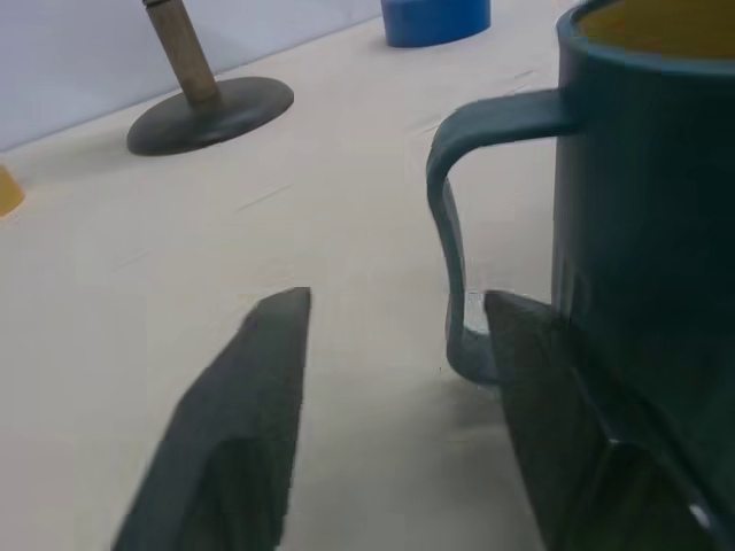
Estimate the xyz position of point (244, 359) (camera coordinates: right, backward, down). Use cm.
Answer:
(-1.9, -7.0, 1.3)

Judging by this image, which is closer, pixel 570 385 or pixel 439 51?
pixel 570 385

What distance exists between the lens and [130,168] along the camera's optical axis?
13.19 inches

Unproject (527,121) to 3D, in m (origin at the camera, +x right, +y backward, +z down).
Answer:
(0.027, -0.076, -0.027)

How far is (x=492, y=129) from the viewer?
79 mm

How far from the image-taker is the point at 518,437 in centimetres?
8.1

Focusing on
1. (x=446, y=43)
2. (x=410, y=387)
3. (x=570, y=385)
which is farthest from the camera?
(x=446, y=43)

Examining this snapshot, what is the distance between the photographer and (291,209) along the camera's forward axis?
0.803ft

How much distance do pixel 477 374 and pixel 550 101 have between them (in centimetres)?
7.6

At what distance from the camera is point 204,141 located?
1.103ft

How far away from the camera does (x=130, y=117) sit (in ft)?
1.382

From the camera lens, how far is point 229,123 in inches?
13.38

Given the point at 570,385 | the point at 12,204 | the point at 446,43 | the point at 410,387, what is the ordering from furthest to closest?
the point at 446,43 → the point at 12,204 → the point at 410,387 → the point at 570,385

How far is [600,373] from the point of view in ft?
0.217

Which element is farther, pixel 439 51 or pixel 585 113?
pixel 439 51

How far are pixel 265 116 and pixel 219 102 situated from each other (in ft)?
0.161

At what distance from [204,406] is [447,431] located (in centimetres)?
8.0

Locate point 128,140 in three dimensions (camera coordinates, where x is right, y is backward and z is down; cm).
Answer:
(-19.8, -37.1, -11.4)

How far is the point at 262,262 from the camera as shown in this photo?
0.213 meters

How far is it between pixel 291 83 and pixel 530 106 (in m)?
0.386

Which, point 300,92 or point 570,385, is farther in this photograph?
point 300,92

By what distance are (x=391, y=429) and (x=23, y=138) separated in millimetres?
470
